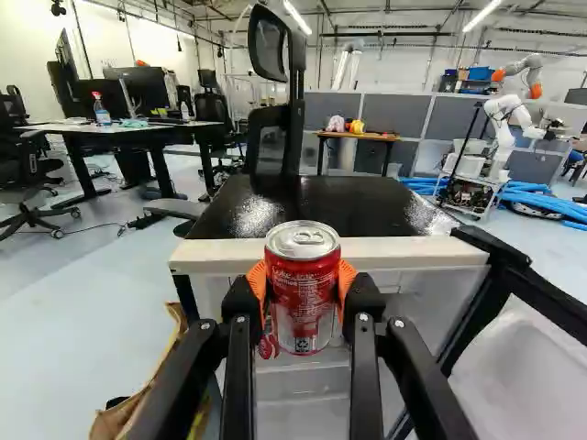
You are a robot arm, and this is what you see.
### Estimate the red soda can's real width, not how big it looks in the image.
~1.8 in

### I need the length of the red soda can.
~4.4 in

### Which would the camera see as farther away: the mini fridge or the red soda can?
the mini fridge

